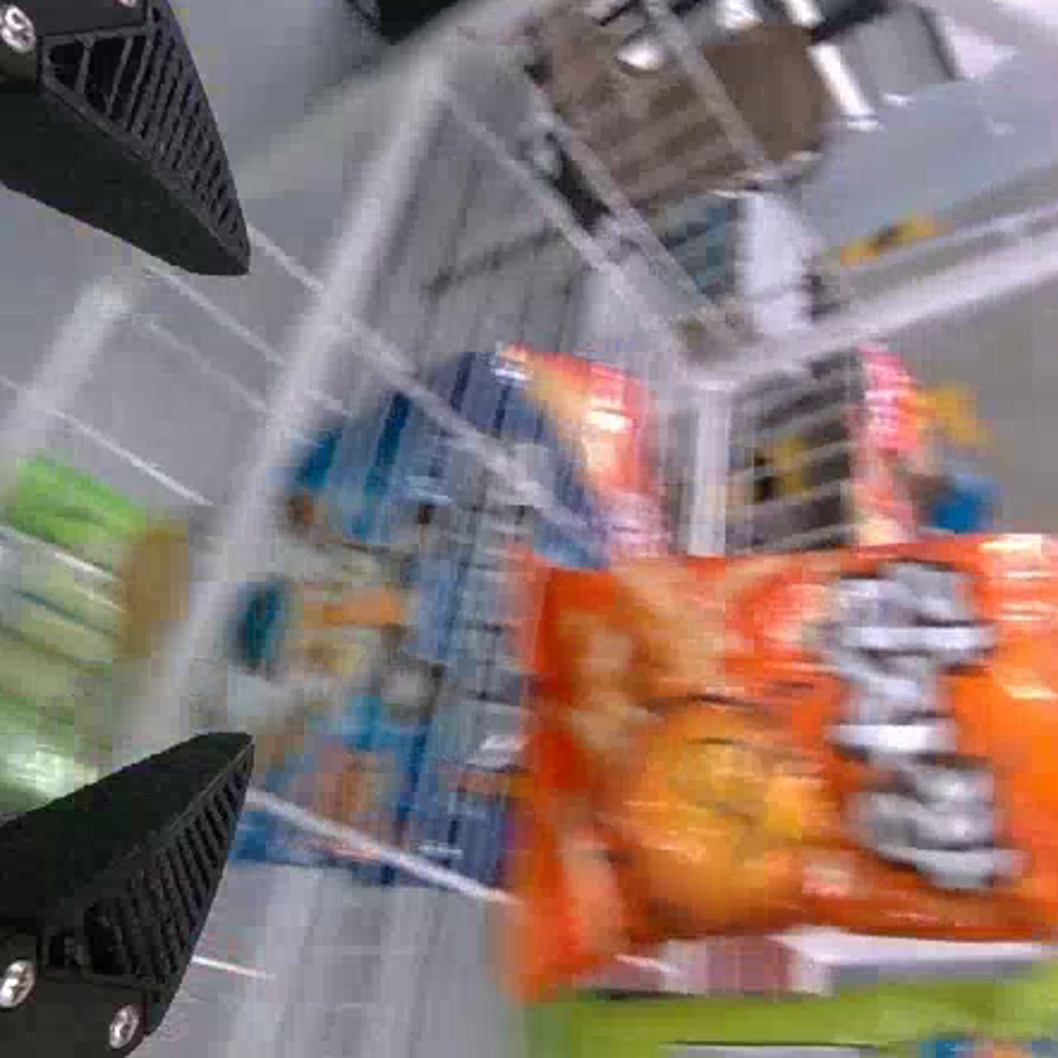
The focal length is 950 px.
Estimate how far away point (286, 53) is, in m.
1.716
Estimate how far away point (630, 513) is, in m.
0.488
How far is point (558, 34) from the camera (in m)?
1.769
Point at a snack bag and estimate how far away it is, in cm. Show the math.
Pixel: (853, 738)
Endpoints: (812, 554), (839, 924)
Size in pixels = √((839 - 812)² + (924 - 554)²) = 371 px
Physical size ≈ 13.2 cm
Depth = focal length · physical size / size in pixels = 950 · 13.2 / 371 = 33.8 cm
